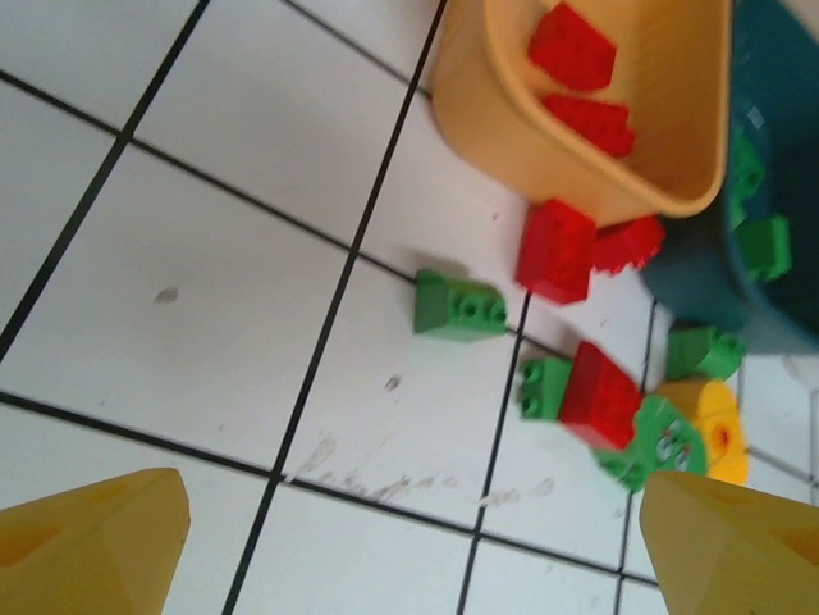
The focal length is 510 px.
### Is the small green brick seen at (547, 388) wider than what fits between fingers that open to 1 centimetre? Reply YES or NO.
YES

### In the wrist camera's frame, what's the left/right, up/down and forward/back translation from the red brick seen at (602, 396) to the small green brick seen at (547, 388)? Give it in centimetres.
left: 2.4, then up: 0.2, then forward: 0.9

